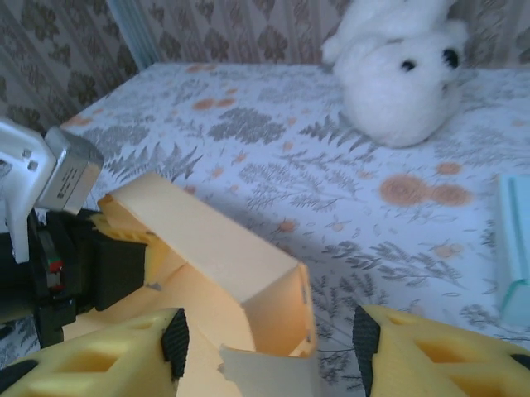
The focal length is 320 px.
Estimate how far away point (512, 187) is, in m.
0.244
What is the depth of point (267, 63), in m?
0.660
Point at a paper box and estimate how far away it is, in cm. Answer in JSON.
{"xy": [243, 293], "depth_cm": 14.1}
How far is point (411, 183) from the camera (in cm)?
32.4
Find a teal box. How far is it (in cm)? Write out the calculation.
Position in the image: (512, 222)
Edge pixels: (512, 175), (512, 324)
Apparent size = 324 - 175 = 149 px
Actual size ≈ 11.2 cm
Depth = focal length * actual size / apparent size = 320 * 11.2 / 149 = 24.1 cm
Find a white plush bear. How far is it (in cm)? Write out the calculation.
Position in the image: (398, 82)
Edge pixels: (398, 39), (414, 143)
Apparent size = sqrt((414 - 398)^2 + (143 - 39)^2) = 105 px
Actual size ≈ 11.1 cm
Depth = focal length * actual size / apparent size = 320 * 11.1 / 105 = 33.8 cm
